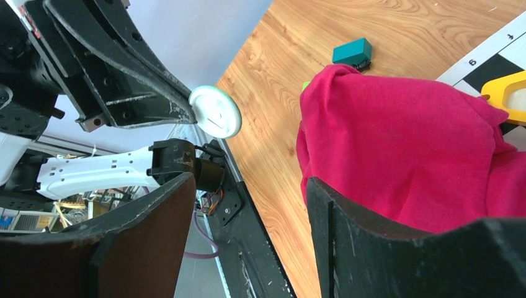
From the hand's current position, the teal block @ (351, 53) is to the right.
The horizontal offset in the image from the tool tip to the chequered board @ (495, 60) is 251 millimeters to the right.
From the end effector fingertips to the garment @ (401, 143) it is 179 millimeters.
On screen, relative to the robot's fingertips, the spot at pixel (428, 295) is lower.
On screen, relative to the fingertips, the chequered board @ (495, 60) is higher.
